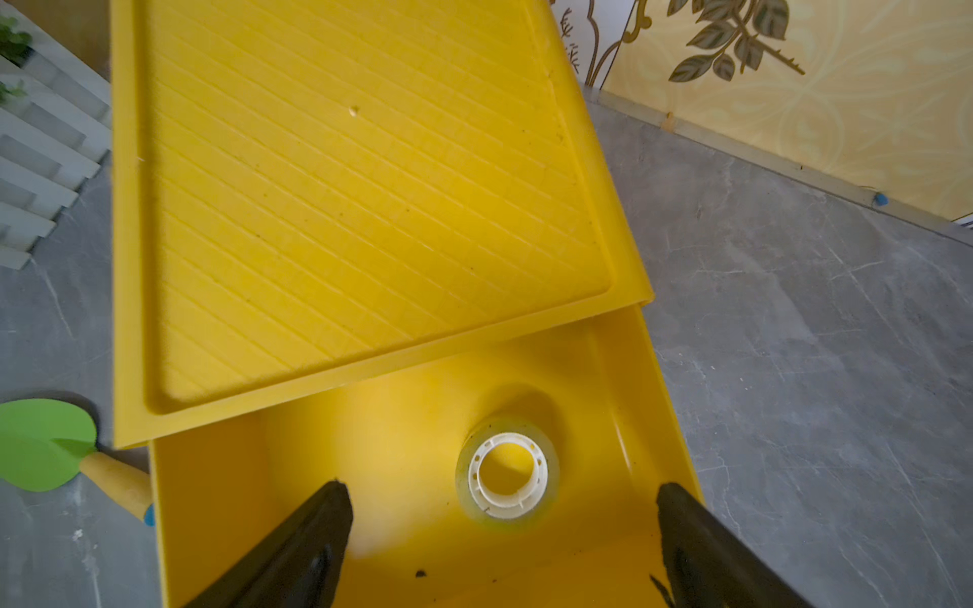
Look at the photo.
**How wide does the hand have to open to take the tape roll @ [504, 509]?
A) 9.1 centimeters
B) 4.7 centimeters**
B)

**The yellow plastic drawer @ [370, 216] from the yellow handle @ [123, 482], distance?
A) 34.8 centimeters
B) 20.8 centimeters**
A)

